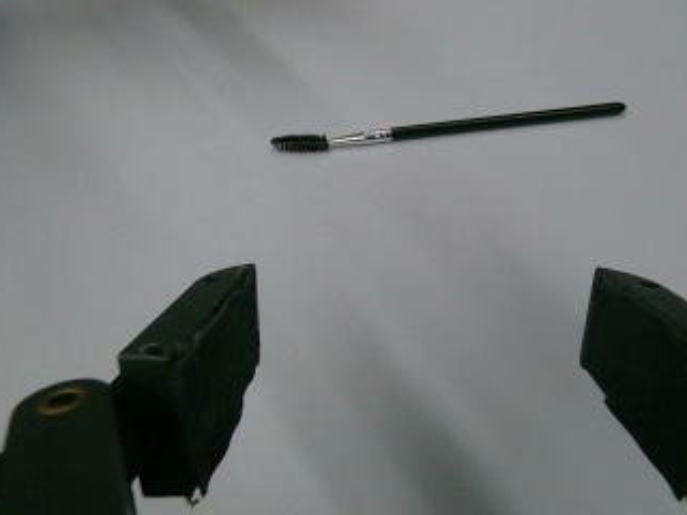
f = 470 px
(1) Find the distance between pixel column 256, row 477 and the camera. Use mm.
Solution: 147mm
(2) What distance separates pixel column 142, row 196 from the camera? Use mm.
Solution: 214mm
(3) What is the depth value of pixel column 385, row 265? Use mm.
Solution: 181mm
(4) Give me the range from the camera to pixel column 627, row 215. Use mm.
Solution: 179mm
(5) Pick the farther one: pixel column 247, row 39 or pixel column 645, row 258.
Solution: pixel column 247, row 39
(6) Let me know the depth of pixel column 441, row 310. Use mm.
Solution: 168mm
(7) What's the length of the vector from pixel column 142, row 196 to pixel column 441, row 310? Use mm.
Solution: 141mm
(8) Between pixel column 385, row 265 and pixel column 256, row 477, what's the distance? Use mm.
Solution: 86mm
